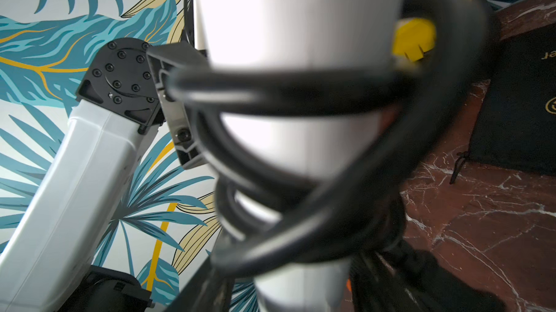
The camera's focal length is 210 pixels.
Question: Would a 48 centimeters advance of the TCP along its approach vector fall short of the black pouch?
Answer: nope

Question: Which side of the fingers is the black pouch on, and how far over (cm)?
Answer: right by 36 centimeters

